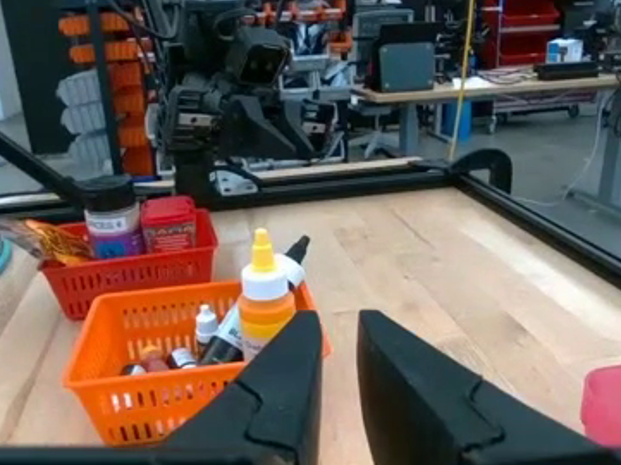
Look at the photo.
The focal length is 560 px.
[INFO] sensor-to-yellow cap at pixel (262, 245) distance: 32.8 cm
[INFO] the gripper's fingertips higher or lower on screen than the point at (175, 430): Higher
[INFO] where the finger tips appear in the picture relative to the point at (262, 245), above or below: Below
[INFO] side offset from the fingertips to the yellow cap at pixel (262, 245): Left: 2.3 cm
